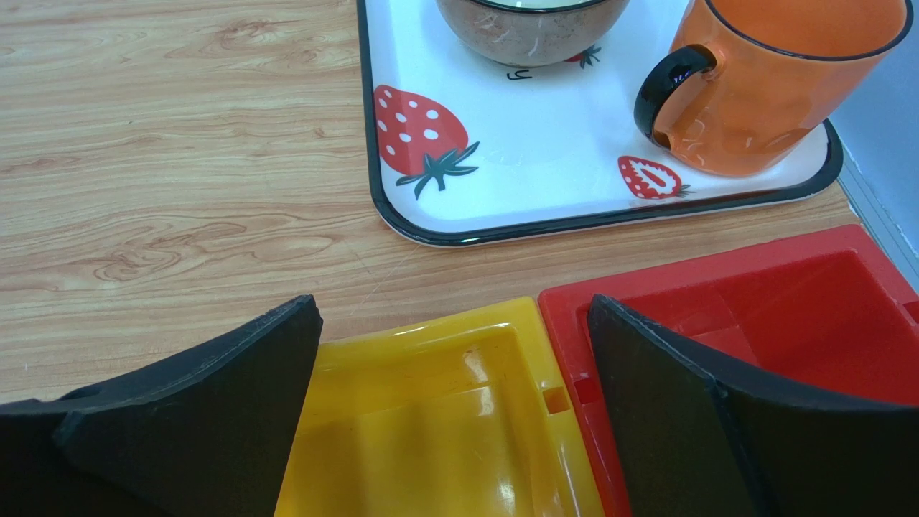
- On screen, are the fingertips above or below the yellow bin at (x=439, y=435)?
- The fingertips appear above the yellow bin at (x=439, y=435) in the shot.
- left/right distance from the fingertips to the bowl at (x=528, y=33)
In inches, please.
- Around 1.6 in to the right.
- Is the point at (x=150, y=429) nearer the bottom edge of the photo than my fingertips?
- Yes.
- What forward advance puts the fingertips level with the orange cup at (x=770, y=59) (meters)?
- Close to 0.106 m.
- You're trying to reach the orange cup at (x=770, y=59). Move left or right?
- My answer: right.
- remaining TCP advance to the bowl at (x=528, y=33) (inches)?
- Something like 6.9 in.
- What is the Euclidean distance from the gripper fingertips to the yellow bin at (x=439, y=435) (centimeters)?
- Around 8.3 cm to the yellow bin at (x=439, y=435).
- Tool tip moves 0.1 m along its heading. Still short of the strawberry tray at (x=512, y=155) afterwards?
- yes
